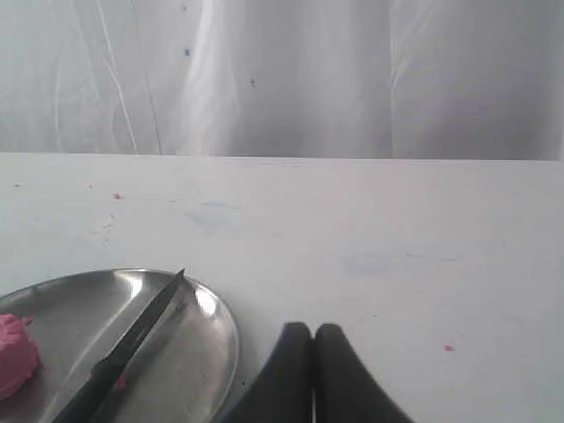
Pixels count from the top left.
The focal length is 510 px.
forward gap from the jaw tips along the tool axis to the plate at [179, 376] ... 202 mm
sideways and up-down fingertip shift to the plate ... 88 mm left; 152 mm down
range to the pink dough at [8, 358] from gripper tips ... 323 mm
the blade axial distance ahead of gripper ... 237 mm
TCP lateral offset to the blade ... 134 mm left
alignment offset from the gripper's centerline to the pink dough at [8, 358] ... 207 mm left; 139 mm down
